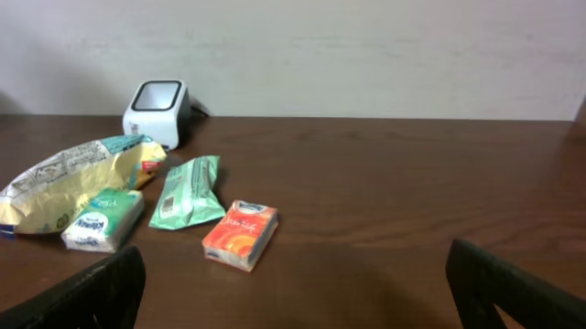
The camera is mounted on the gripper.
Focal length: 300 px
From the lens, point x=210, y=111 is about 61 centimetres away.
From the lens, point x=262, y=260 is about 30 centimetres away.
From the lens, point x=243, y=135 is about 54 centimetres away.
From the lens, point x=437, y=99 is about 58 centimetres away.
From the lens, point x=373, y=100 is about 58 centimetres away.
